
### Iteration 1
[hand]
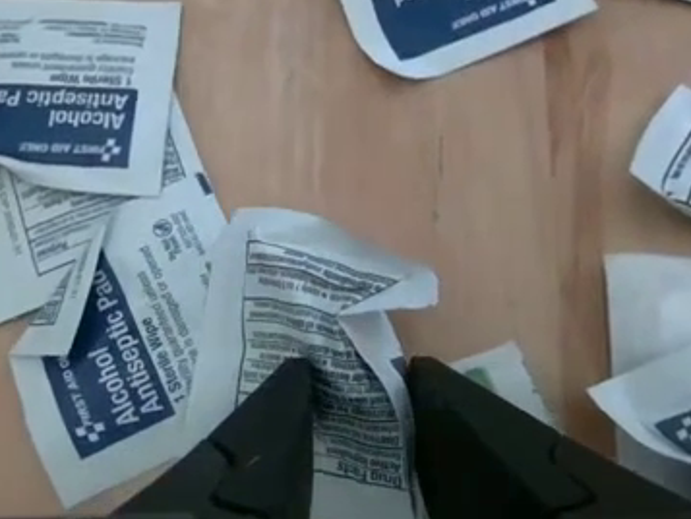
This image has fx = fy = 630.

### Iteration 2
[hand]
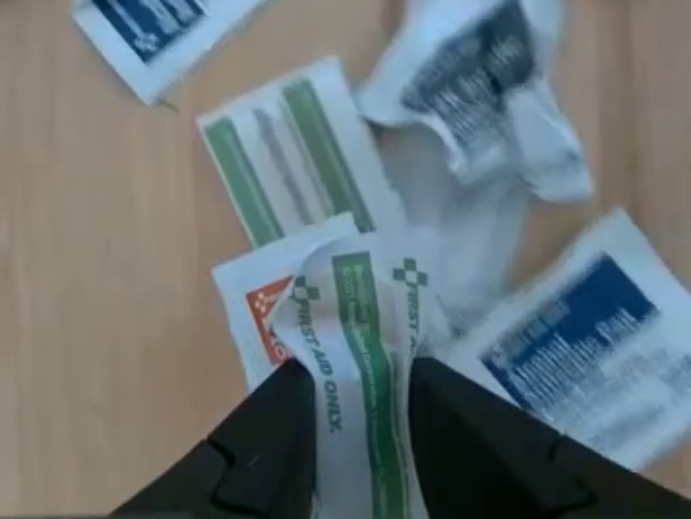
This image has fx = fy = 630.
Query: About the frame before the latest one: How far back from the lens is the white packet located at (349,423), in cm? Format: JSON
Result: {"result_cm": 10.6}
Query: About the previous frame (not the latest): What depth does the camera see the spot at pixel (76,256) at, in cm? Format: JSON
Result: {"result_cm": 11.9}
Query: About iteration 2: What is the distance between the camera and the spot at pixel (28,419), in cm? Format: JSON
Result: {"result_cm": 15.0}
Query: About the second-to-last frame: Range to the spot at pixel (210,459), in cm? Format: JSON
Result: {"result_cm": 6.8}
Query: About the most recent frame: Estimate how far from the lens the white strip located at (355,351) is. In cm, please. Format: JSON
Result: {"result_cm": 10.3}
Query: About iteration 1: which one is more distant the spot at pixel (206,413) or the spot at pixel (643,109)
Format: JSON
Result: {"result": "spot at pixel (643,109)"}
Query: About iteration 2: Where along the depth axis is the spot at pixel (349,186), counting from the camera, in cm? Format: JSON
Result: {"result_cm": 14.5}
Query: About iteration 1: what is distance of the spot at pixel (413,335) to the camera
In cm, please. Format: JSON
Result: {"result_cm": 11.9}
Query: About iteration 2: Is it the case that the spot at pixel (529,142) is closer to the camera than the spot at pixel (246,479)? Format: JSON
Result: {"result": false}
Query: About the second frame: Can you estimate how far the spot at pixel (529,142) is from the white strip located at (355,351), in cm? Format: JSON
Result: {"result_cm": 6.4}
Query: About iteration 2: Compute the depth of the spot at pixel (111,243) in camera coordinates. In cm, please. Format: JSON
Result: {"result_cm": 14.9}
